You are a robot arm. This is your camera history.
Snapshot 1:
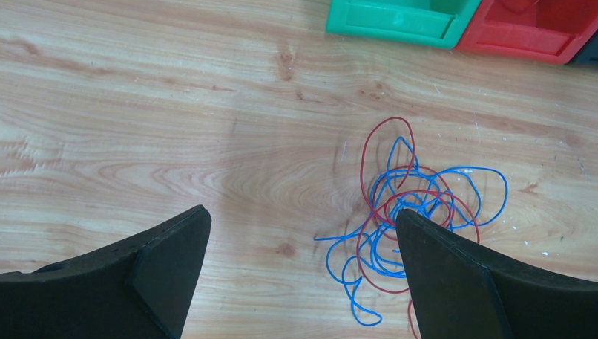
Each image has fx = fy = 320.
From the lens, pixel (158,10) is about 0.28 m away.
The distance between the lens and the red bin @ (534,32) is 0.28 m.
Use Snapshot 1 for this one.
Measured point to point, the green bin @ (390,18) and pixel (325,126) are 0.11 m apart.
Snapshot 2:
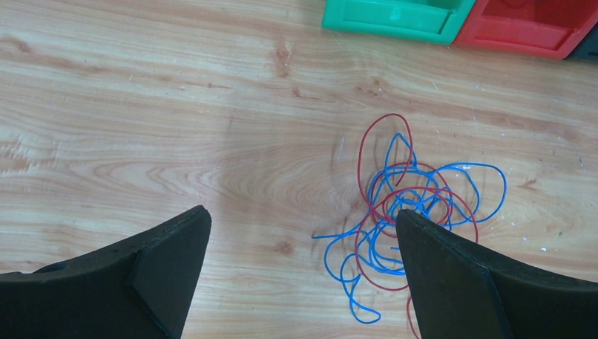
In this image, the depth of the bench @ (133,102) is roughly 0.27 m.
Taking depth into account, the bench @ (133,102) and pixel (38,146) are 0.08 m apart.
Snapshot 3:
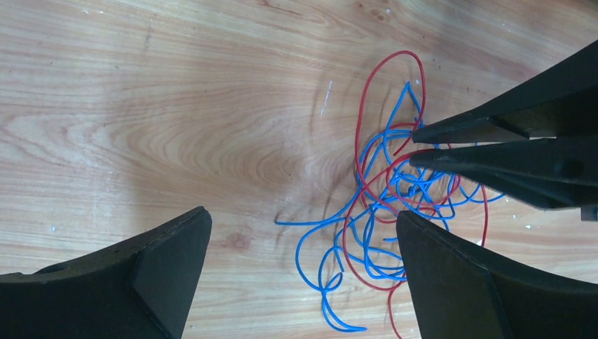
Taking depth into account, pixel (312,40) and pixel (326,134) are 0.06 m apart.
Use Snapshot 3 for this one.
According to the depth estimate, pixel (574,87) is 0.12 m from the camera.
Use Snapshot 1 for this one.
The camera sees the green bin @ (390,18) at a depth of 0.27 m.
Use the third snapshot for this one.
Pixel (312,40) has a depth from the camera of 0.19 m.
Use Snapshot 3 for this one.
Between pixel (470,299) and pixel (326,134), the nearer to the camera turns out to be pixel (470,299).
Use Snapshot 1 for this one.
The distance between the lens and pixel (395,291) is 0.31 m.
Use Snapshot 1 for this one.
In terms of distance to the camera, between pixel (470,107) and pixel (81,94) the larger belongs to pixel (470,107).
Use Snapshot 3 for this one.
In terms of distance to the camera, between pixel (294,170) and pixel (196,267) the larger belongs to pixel (294,170).
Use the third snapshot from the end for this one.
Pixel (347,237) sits 0.30 m from the camera.
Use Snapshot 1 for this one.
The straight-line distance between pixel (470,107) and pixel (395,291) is 0.20 m.
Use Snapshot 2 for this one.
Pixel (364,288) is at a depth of 0.30 m.
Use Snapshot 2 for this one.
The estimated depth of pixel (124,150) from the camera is 0.27 m.
